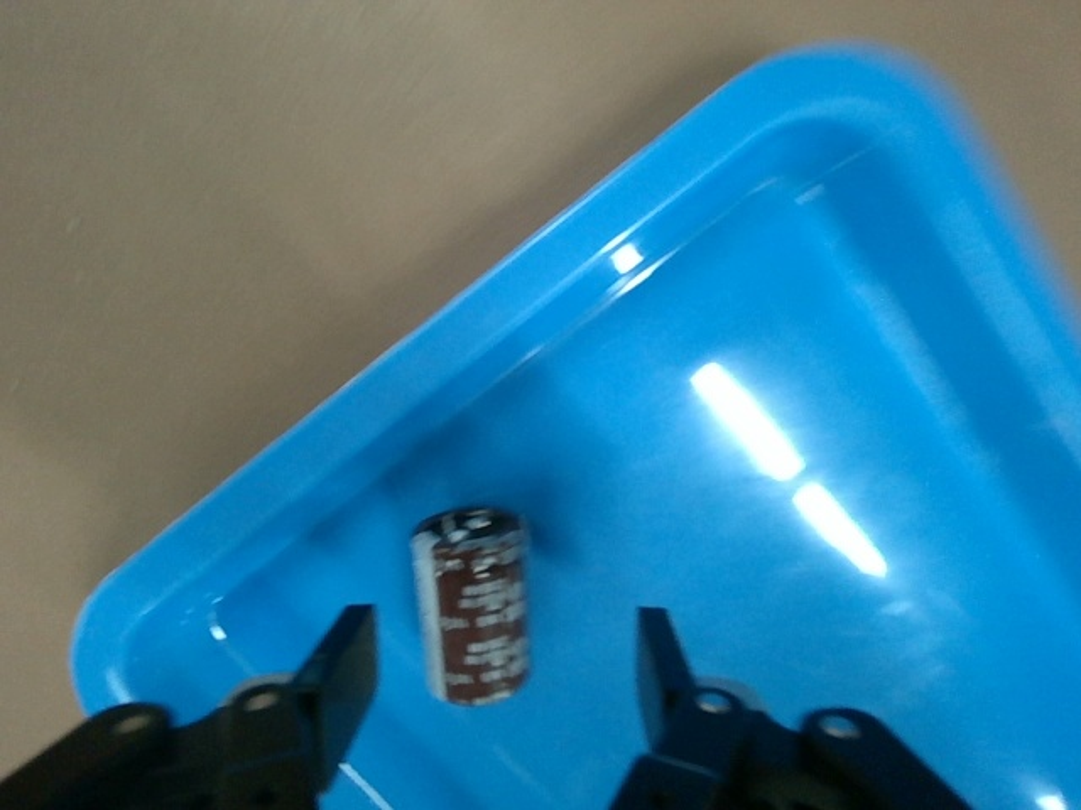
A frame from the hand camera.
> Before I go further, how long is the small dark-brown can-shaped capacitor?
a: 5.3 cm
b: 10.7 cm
a
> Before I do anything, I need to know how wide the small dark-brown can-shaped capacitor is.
2.8 cm.
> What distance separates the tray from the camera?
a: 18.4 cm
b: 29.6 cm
a
